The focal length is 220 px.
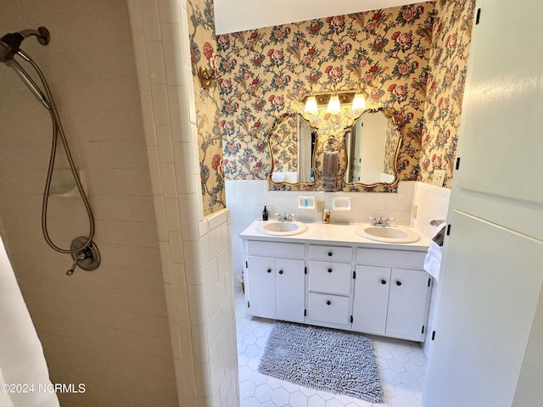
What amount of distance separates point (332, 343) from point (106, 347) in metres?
1.58

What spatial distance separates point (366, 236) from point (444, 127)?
968 mm

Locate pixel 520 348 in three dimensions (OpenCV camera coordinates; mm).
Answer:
(675, 394, 595)

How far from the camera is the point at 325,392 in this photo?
1.46 m

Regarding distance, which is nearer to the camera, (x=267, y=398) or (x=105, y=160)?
(x=105, y=160)

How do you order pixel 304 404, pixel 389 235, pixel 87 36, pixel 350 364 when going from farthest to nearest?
pixel 389 235 → pixel 350 364 → pixel 304 404 → pixel 87 36

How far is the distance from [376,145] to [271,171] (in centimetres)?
103

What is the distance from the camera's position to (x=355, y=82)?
1.97 meters

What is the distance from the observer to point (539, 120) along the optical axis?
55 centimetres

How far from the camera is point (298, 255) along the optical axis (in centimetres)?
186

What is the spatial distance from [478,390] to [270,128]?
2.17 metres

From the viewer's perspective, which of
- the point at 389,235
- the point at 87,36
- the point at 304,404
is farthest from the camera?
the point at 389,235

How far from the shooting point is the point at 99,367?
110cm

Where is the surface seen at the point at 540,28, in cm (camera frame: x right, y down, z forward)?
(67, -44, 55)

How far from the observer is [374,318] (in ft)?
5.97

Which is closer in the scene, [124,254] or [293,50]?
[124,254]

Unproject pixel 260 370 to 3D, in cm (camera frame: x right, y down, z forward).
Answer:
(-8, 123, 162)

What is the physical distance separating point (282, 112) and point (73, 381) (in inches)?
95.3

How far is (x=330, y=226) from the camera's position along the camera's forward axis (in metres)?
2.11

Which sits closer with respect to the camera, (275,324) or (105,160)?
(105,160)

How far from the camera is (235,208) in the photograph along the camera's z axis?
246cm

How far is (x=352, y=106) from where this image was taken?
198 cm

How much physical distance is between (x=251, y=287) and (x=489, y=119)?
6.27 ft
